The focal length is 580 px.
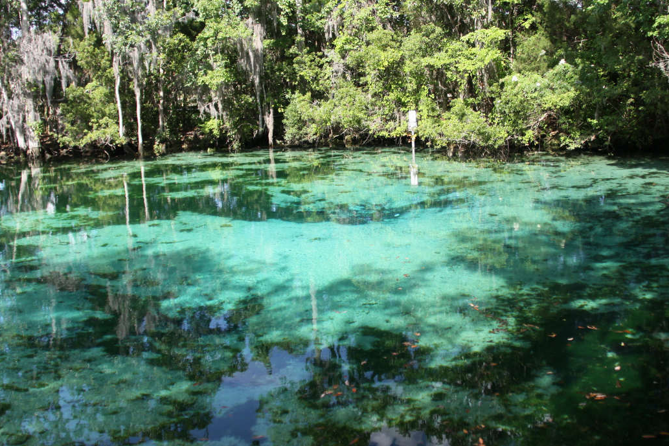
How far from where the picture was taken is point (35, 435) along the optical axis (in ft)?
12.6

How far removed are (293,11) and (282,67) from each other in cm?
232

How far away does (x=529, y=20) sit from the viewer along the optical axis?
18763 millimetres

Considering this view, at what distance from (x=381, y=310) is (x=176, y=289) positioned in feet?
8.34

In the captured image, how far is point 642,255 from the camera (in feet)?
23.1

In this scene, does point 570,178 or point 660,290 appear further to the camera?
point 570,178

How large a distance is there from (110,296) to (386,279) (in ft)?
10.3

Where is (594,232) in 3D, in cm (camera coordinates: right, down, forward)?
(377, 14, 821)

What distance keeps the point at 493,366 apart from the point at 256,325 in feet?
7.65

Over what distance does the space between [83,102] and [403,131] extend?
12.8m

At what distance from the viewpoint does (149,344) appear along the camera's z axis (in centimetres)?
529

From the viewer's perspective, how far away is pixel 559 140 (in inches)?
739

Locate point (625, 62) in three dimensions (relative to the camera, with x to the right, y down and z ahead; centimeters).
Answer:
(790, -436, 1529)

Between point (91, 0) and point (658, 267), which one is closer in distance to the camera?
point (658, 267)

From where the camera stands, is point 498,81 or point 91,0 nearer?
point 498,81

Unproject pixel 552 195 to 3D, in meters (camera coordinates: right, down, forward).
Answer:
(4.28, -0.53, 11.13)

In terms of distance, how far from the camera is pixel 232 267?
764 cm

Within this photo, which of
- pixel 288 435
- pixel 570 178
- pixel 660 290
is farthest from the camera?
pixel 570 178

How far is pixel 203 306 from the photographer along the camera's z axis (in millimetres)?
6202

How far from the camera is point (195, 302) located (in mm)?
6325

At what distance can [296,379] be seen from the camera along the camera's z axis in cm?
446

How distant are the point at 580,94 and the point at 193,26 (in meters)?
17.6

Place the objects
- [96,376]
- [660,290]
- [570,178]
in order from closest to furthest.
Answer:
[96,376]
[660,290]
[570,178]
